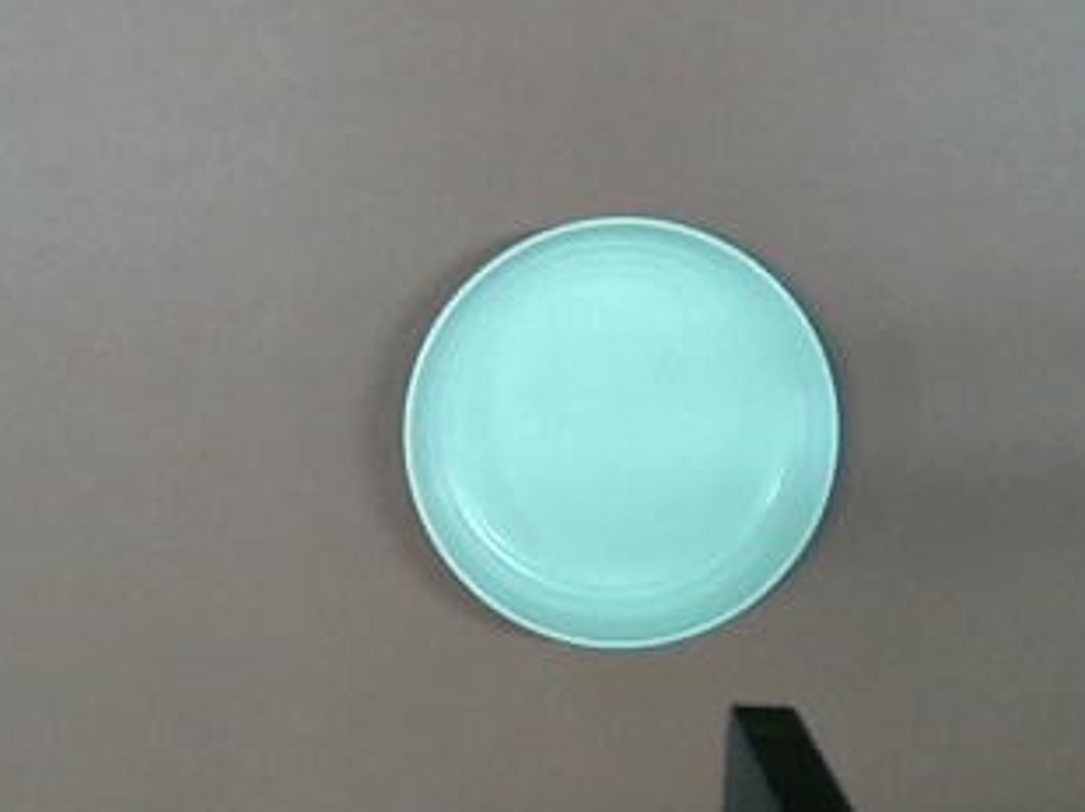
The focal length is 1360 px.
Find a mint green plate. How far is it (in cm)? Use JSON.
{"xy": [624, 400], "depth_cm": 64.2}
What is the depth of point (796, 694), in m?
0.652
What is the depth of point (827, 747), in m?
0.653
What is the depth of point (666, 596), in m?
0.639
